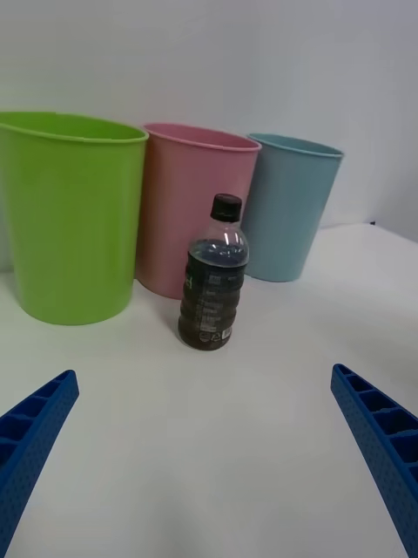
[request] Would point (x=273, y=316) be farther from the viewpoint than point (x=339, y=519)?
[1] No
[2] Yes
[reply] [2]
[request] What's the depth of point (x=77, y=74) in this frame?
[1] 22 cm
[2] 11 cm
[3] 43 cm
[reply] [3]
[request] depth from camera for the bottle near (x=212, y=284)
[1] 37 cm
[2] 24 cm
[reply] [1]
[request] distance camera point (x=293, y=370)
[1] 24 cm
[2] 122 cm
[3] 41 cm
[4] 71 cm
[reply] [3]
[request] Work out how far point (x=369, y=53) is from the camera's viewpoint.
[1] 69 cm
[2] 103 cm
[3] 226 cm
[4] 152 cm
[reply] [1]
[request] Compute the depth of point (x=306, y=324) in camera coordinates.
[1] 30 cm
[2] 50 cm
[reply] [2]
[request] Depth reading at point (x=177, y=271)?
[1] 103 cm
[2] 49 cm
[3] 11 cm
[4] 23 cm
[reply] [2]
